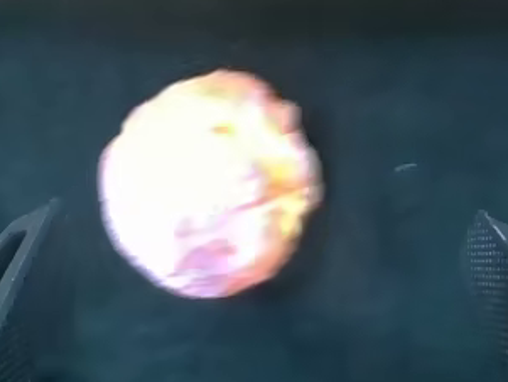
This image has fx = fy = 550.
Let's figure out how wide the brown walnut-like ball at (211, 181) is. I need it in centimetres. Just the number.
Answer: 7.5
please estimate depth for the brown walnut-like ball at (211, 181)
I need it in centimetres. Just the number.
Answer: 16.8
